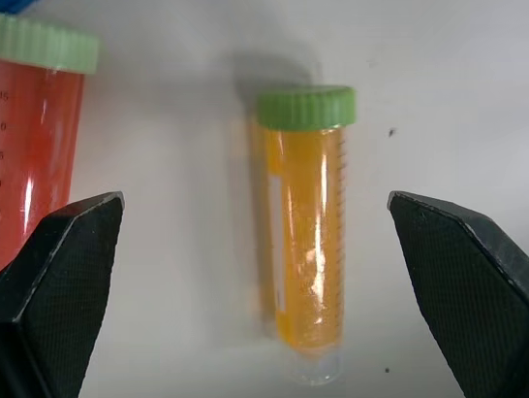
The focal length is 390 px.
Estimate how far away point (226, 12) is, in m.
0.136
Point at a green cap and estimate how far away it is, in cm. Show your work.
Pixel: (22, 40)
Edges: (32, 64), (40, 22)
Size in pixels = sqrt((40 - 32)**2 + (64 - 22)**2) = 43 px
Physical size ~ 1.3 cm
Distance = focal length * physical size / size in pixels = 390 * 1.3 / 43 = 11.8 cm
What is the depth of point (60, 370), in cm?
6.5
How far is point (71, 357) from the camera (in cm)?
6.9
